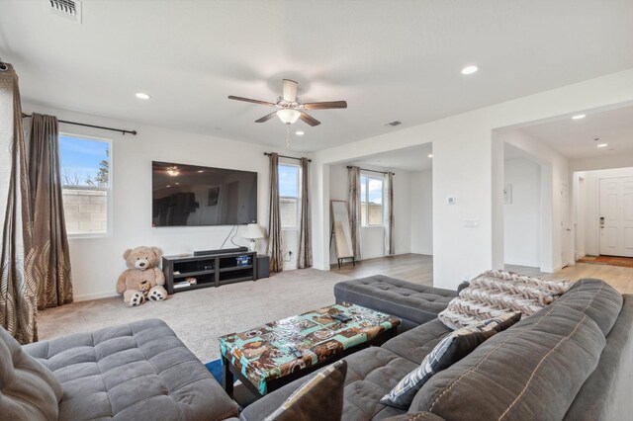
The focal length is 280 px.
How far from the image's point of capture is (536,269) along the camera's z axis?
6.07 meters

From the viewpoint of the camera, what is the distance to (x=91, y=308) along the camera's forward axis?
3.62 meters

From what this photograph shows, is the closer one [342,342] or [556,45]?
[342,342]

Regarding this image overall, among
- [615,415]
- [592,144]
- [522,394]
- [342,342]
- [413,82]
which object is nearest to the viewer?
[522,394]

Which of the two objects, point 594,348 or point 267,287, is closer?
point 594,348

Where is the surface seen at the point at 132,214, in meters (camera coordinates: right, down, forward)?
(-2.85, 0.07, 4.35)

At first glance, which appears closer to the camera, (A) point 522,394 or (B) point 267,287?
(A) point 522,394

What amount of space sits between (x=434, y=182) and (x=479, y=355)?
3.71 metres

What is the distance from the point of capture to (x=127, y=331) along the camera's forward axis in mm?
1839

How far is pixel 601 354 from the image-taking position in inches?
37.9

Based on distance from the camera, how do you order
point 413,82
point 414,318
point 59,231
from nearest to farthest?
point 414,318, point 413,82, point 59,231

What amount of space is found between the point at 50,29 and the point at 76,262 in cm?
305

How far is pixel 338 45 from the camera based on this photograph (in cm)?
238

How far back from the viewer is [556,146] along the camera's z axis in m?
5.56

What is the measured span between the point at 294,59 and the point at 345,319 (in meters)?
2.30

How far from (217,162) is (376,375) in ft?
15.5

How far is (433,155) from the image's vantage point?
4.26m

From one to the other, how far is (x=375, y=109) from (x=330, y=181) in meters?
3.25

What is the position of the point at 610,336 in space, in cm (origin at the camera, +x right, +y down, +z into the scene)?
(114, 49, 109)

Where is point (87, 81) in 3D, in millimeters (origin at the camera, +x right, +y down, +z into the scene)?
(-2468, -1392, 3033)

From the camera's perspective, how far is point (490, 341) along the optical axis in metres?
0.94

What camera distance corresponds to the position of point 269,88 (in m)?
3.15

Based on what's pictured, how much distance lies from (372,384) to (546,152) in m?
6.28
